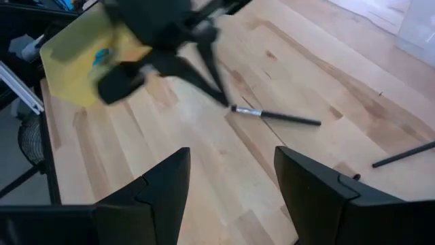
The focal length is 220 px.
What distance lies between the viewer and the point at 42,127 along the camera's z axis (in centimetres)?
48.4

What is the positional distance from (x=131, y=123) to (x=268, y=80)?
257 mm

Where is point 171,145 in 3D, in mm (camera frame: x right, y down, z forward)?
(-75, 39, 365)

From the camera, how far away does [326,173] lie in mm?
77

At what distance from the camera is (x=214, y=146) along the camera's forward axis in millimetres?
341

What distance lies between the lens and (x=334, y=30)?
35.7 cm

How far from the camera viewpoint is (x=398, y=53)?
31.1 centimetres

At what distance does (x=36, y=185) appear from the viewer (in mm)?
1538

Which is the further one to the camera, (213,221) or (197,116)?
(197,116)

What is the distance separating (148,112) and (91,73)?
137 millimetres

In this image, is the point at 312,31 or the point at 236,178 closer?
the point at 236,178

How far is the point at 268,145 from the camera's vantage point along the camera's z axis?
0.32m

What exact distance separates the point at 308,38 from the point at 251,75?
11.3 cm

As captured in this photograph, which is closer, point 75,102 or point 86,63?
point 75,102

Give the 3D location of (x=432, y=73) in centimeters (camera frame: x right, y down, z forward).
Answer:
(28.2, -6.2, 28.7)

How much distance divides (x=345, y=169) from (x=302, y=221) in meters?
0.23

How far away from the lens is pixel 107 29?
541 mm
